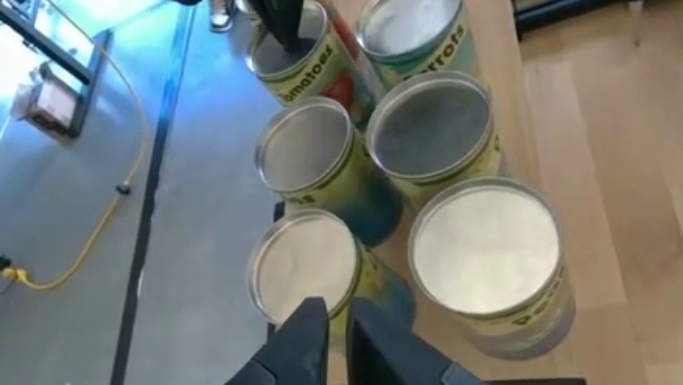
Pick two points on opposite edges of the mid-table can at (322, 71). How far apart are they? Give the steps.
Physical size ≈ 6.3 cm
Endpoints: (278, 99), (349, 55)
Apparent size = √((349 − 278)² + (99 − 55)²) = 84 px
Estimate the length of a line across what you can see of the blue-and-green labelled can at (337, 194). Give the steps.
Physical size ≈ 11.1 cm
Endpoints: (282, 113), (372, 245)
Apparent size = √((372 − 282)² + (245 − 113)²) = 160 px
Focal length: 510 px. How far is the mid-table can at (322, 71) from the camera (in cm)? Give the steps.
Depth = focal length × physical size ÷ apparent size = 510 × 6.3 ÷ 84 = 38.2 cm
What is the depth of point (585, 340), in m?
0.40
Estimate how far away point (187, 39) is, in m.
2.54
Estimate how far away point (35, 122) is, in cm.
266.4
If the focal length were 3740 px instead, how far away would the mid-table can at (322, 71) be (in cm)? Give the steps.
Depth = focal length × physical size ÷ apparent size = 3740 × 6.3 ÷ 84 = 280.5 cm
